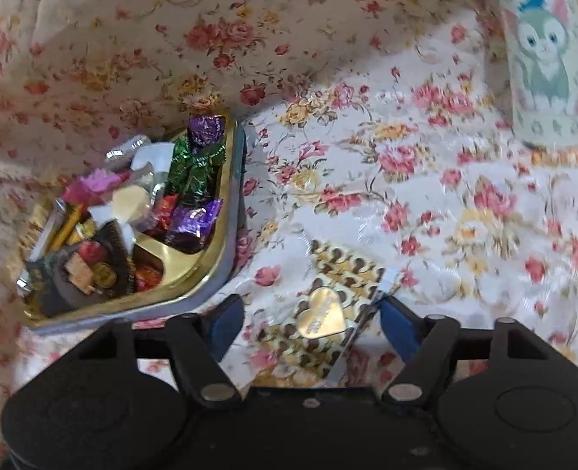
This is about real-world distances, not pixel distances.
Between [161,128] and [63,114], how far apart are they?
128mm

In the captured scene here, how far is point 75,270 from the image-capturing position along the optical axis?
213 millimetres

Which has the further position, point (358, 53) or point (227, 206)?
point (358, 53)

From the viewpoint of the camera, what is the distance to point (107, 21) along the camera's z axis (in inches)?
7.07

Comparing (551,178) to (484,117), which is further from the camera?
(484,117)

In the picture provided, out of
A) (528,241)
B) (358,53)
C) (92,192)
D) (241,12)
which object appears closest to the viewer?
(528,241)

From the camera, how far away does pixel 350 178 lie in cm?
22.1

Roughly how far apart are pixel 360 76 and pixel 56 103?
321 millimetres

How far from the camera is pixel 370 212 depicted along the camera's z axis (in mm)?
192

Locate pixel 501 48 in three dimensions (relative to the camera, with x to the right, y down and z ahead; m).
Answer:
(0.180, -0.161, 0.195)

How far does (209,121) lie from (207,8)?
0.359 ft

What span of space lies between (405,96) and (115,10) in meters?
0.258

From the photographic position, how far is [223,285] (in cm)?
20.2

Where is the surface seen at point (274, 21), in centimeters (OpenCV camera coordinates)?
(-1.5, -17.2, 21.8)

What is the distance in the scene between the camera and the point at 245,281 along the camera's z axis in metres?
0.195

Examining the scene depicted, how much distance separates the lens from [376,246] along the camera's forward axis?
180mm

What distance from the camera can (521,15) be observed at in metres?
0.126

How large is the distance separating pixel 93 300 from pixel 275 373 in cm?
15.8

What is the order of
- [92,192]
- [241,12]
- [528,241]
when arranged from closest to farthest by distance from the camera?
[528,241] → [241,12] → [92,192]

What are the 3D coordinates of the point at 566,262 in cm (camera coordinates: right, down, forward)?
(15.1, 1.7, 12.6)

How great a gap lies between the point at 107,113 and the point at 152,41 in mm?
123

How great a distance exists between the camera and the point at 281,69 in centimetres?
27.3
